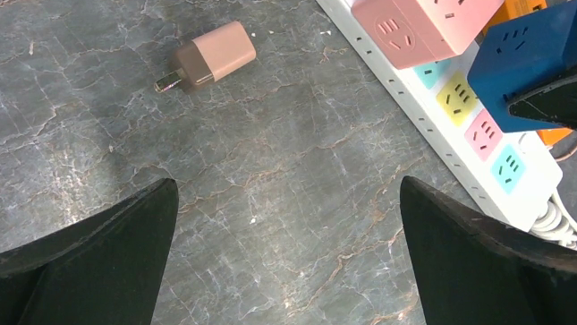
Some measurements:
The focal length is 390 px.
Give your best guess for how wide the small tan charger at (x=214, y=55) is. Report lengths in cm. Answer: 2.6
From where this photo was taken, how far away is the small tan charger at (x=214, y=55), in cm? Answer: 22.3
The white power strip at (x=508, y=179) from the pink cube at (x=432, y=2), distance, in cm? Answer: 19.1
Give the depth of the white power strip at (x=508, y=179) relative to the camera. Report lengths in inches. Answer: 13.1
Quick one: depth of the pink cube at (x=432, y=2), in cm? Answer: 22.3
